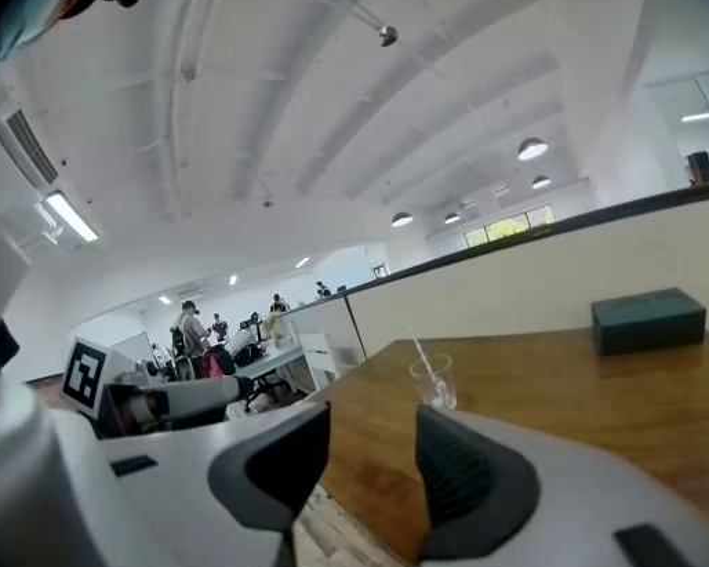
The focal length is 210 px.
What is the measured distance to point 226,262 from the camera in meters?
3.984

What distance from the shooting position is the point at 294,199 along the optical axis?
4757 mm

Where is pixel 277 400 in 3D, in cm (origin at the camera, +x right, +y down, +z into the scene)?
(-99.3, 146.6, 233.5)

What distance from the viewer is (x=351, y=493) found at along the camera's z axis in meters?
0.226

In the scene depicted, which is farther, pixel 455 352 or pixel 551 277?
pixel 455 352

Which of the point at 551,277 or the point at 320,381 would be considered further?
the point at 320,381

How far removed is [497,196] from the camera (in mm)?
5013

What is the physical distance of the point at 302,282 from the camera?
565.2cm

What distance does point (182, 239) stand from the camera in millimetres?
3539

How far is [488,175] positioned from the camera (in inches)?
189.49

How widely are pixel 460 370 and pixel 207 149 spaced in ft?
13.024

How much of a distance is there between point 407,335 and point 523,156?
4.043m

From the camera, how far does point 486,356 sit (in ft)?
1.550

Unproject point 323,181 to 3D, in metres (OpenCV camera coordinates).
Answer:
(-0.729, -2.351, 4.569)

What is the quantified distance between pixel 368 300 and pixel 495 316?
579mm

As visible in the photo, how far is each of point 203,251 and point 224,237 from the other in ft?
1.651

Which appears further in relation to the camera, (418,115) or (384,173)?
(384,173)

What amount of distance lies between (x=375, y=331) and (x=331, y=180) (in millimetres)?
4505

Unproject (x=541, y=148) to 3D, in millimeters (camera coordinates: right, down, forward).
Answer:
(3037, -2346, 2380)

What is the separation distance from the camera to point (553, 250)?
1.311 ft

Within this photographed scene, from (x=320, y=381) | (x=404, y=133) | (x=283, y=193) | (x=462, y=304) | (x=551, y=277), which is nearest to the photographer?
(x=551, y=277)

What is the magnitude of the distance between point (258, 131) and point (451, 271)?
3589mm

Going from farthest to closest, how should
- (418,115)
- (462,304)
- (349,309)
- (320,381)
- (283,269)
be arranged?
(283,269) → (418,115) → (320,381) → (349,309) → (462,304)
